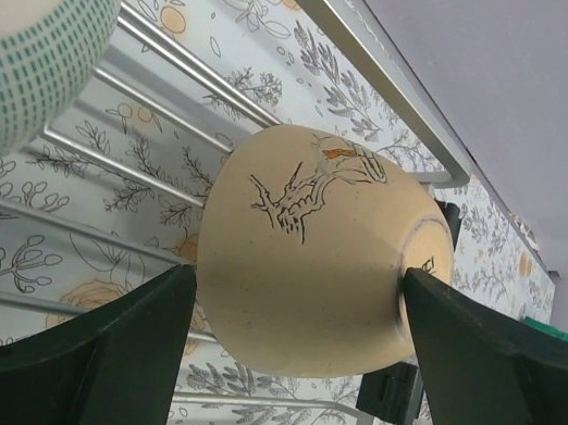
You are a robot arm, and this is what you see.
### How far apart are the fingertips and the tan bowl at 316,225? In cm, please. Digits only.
2.4

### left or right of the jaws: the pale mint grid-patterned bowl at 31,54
left

